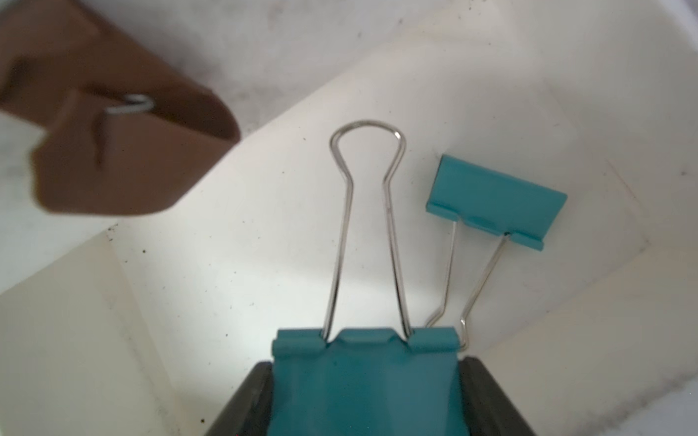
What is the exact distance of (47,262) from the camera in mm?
112

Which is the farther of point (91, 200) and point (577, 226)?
point (577, 226)

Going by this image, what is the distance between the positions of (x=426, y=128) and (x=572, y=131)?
0.230 feet

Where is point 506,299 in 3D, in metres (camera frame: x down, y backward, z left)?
(0.037, -0.162, -0.077)

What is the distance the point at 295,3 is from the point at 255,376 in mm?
83

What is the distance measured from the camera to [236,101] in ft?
0.276

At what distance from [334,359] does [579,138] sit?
0.491ft

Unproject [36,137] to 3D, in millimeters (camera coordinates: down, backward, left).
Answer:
(-15, -67, 61)

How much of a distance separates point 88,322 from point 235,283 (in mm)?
64

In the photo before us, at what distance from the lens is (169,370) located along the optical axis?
195 mm

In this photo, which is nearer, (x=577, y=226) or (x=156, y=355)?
(x=577, y=226)

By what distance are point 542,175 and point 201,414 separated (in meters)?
0.213

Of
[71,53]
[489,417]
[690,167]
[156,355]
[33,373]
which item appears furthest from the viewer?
[156,355]

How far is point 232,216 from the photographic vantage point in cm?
18.6

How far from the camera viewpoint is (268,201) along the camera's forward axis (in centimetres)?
18.2

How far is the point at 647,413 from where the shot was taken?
0.088 metres

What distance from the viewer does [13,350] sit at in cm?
13.4

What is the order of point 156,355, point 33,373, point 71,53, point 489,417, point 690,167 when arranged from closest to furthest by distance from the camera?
point 71,53, point 489,417, point 690,167, point 33,373, point 156,355

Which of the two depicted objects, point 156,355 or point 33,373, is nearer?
point 33,373

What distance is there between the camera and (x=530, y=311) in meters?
0.160

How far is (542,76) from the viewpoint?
15.4cm

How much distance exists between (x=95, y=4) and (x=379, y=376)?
0.091 meters

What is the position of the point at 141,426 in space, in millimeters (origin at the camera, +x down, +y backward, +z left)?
(88, -164, 94)
